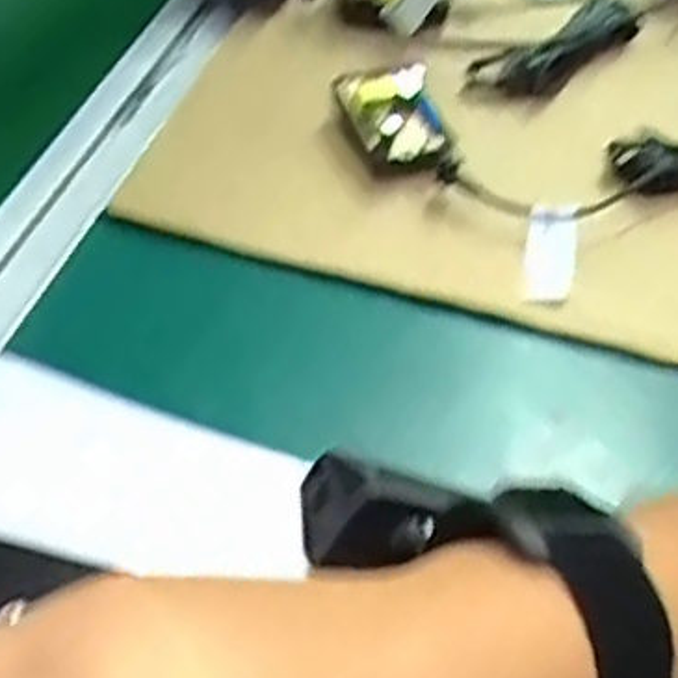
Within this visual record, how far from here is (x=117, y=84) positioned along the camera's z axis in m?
0.551

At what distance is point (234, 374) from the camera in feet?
1.468

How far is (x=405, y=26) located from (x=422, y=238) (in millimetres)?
144

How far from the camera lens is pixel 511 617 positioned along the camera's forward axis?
8.73 inches

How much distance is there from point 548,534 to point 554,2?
1.512 ft

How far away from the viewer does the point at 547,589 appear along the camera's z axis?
0.226 metres

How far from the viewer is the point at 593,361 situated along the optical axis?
1.413ft

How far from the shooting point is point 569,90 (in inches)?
22.78

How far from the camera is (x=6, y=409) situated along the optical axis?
1.302 feet

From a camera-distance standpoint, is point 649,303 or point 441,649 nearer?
point 441,649

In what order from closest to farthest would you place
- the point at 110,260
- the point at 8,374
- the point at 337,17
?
1. the point at 8,374
2. the point at 110,260
3. the point at 337,17

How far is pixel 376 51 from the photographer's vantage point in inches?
22.65

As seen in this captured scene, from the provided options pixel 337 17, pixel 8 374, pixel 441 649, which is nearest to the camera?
pixel 441 649

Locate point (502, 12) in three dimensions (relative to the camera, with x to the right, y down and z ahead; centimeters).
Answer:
(9.2, -18.2, 62.9)

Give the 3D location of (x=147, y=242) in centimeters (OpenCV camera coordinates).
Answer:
(-8.0, -4.0, 47.3)

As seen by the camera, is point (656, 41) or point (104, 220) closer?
point (104, 220)

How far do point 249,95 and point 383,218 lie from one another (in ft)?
0.317

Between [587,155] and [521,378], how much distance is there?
0.512 ft

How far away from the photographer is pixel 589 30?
55.4 centimetres

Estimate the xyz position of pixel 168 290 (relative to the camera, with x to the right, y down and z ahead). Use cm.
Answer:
(-7.0, -2.0, 46.3)

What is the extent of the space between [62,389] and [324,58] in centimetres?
23.8

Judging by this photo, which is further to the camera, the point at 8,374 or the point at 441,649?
the point at 8,374
